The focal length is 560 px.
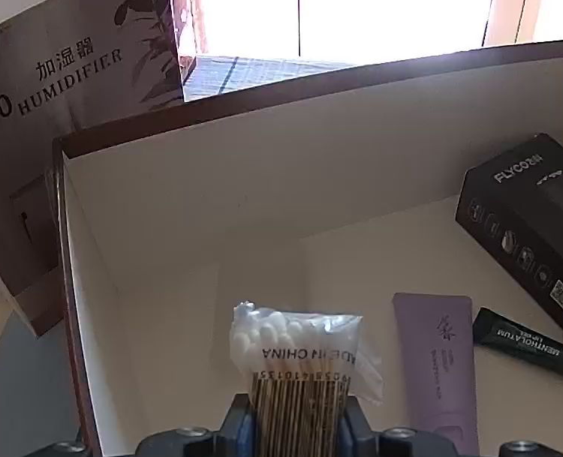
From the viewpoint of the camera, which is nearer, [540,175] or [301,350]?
[301,350]

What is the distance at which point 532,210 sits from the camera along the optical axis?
0.30 m

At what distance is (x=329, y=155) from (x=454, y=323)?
114mm

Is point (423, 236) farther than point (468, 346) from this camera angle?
Yes

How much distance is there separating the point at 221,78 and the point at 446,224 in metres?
0.24

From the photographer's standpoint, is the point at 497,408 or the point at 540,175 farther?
the point at 540,175

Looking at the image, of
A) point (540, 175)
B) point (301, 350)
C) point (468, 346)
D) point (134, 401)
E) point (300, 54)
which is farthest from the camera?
point (300, 54)

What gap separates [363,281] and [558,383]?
129 mm

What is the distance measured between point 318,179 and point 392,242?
2.67 inches

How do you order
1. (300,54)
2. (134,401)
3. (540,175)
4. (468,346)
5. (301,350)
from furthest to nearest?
(300,54) → (540,175) → (468,346) → (134,401) → (301,350)

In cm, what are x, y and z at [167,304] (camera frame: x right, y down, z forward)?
(-6.6, 4.3, 31.5)

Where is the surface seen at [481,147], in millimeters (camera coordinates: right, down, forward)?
(127, -53, 339)

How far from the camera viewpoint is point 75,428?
0.883 ft

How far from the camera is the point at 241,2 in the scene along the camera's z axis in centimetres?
149.8

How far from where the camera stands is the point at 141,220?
0.29 metres

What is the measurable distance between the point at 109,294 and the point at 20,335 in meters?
0.08

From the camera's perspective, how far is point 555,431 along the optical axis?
256 millimetres

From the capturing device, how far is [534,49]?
297mm

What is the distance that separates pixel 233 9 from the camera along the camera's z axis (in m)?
1.52

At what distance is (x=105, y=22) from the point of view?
0.23 meters

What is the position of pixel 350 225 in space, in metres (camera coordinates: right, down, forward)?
(0.043, -0.002, 0.351)

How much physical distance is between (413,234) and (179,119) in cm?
16.9

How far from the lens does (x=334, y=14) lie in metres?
1.54
